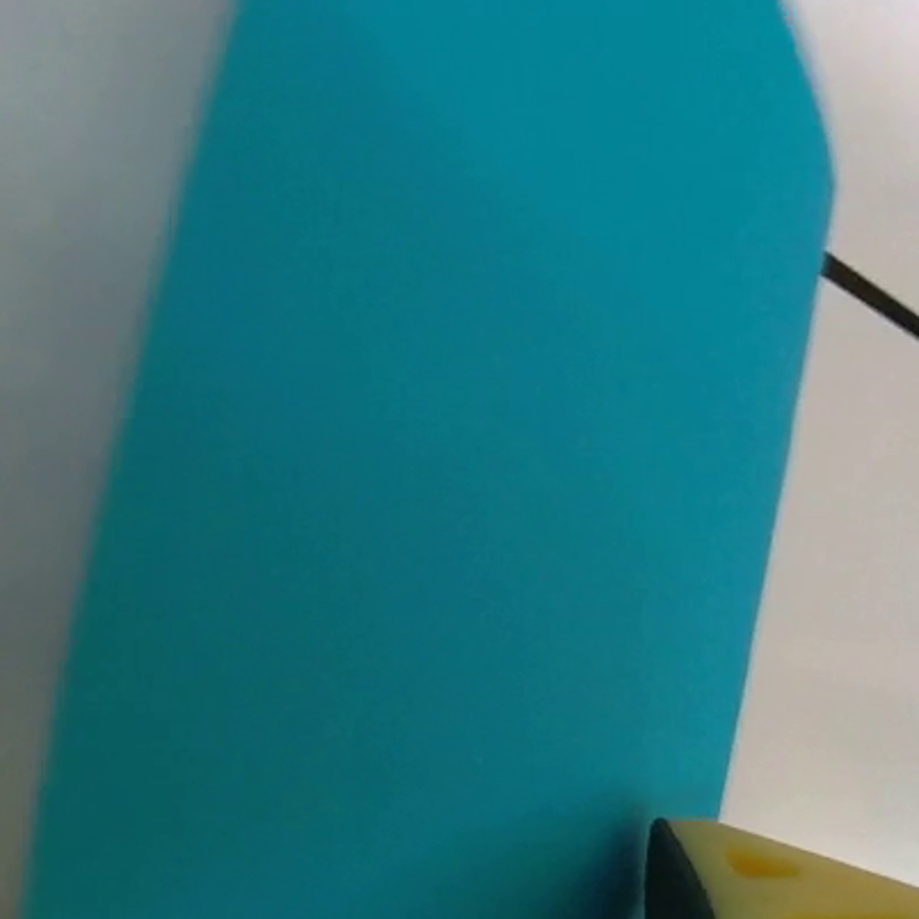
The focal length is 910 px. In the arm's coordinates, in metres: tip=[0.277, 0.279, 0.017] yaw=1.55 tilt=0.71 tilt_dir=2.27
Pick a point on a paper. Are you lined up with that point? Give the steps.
Paper: pixel (458, 437)
Where the gripper would land if it went straight down: (494, 856)
Error right in the picture ~ -0.004 m
Error up in the picture ~ 0.045 m
Picture right, in the arm's axes = (cos(yaw), sin(yaw)) = (cos(1.55), sin(1.55)) = (0.021, 1.000)
Picture up, in the arm's axes = (-sin(yaw), cos(yaw)) = (-1.000, 0.021)
Move = error right * picture right + error up * picture up = -0.004 * (0.021, 1.000) + 0.045 * (-1.000, 0.021) = (-0.045, -0.003) m
New position = tip + move = (0.277, 0.279) + (-0.045, -0.003) = (0.232, 0.276) m
Length of the move = sqrt((-0.045)**2 + (-0.003)**2) = 0.045 m
Lined up (within 0.02 m)? 0.045 >= 0.02, so no
